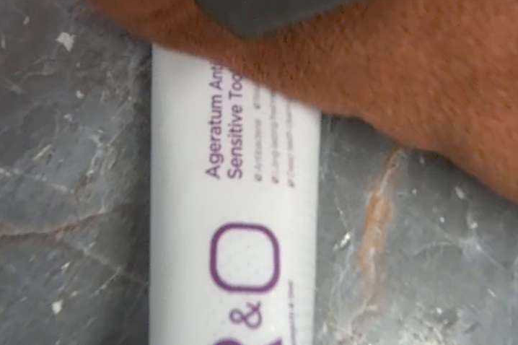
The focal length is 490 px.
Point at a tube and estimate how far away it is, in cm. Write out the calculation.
Location: (235, 139)
Endpoints: (150, 310), (312, 312)
Size in the image = sqrt((312 - 150)**2 + (312 - 310)**2) = 162 px
Actual size ~ 2.8 cm
Distance from the camera = focal length * actual size / size in the image = 490 * 2.8 / 162 = 8.5 cm
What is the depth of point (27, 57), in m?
0.116
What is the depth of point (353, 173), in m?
0.120
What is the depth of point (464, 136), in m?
0.096
